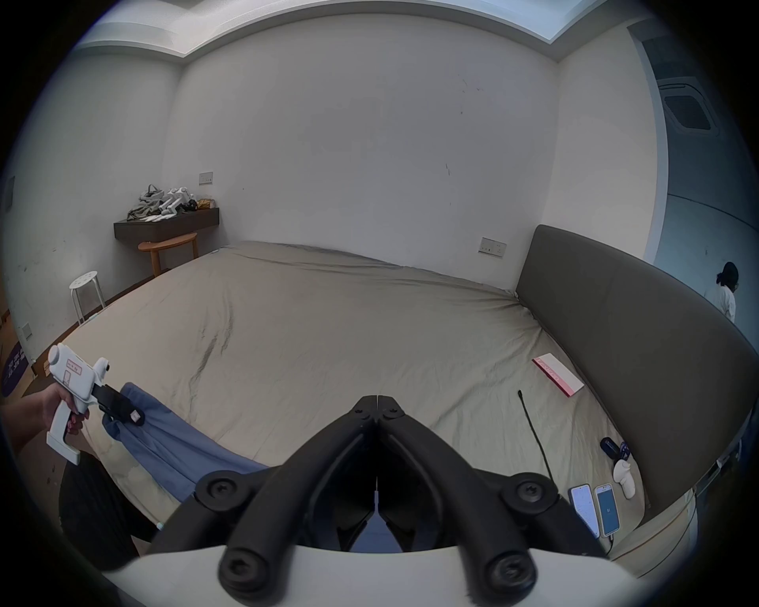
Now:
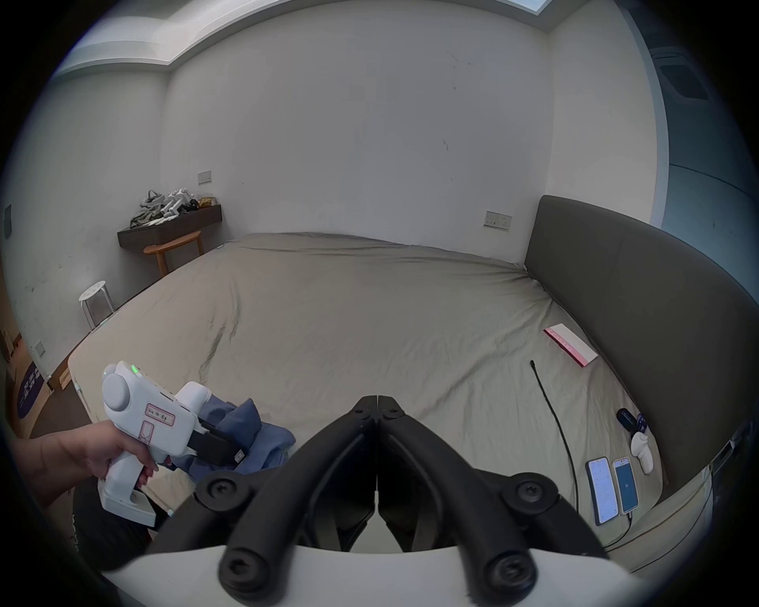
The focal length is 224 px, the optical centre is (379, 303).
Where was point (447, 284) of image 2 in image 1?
[439, 309]
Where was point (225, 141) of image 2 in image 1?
[230, 144]
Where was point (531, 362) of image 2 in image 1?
[519, 391]
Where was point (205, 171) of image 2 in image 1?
[206, 172]
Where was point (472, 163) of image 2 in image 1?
[472, 189]
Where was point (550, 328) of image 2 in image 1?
[539, 358]
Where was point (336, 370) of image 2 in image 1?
[328, 392]
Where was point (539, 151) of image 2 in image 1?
[538, 181]
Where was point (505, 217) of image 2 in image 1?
[499, 244]
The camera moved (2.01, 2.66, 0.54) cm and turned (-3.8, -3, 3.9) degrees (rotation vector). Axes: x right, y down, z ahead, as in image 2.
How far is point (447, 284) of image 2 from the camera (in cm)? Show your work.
Same point in image 1: (439, 309)
Lens distortion: small
With the camera's turn undone = (439, 309) rotated by (3.8, 3, -3.9) degrees = (452, 290)
Parallax in y = 290 - 284 = 6 px, too small to triangulate
Estimated depth ~ 92.1 cm
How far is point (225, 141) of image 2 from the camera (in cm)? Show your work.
Same point in image 1: (230, 144)
Lens distortion: too large to triangulate
Estimated depth ~ 110.6 cm
